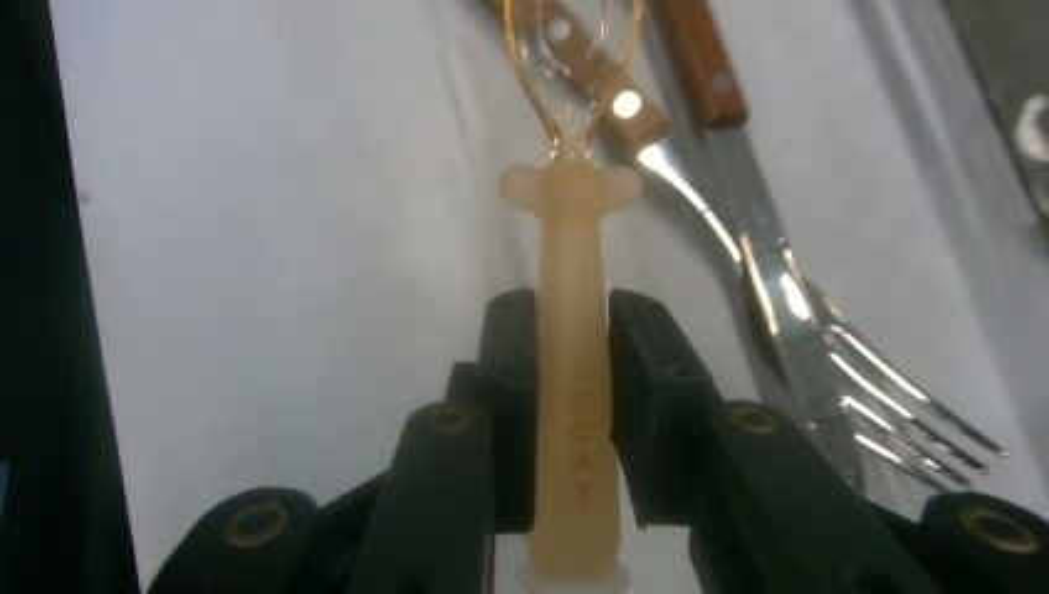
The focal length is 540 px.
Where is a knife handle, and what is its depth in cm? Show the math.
Position in the image: (701, 65)
Edge pixels: (673, 71), (726, 50)
Size in the image = sqrt((726 - 673)^2 + (71 - 50)^2) = 57 px
Physical size ≈ 1.4 cm
Depth = focal length * physical size / size in the image = 540 * 1.4 / 57 = 13.3 cm
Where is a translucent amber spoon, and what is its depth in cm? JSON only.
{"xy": [570, 191], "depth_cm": 8.7}
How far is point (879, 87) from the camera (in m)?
0.15
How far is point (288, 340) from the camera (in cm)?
13.5
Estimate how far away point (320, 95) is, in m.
0.14
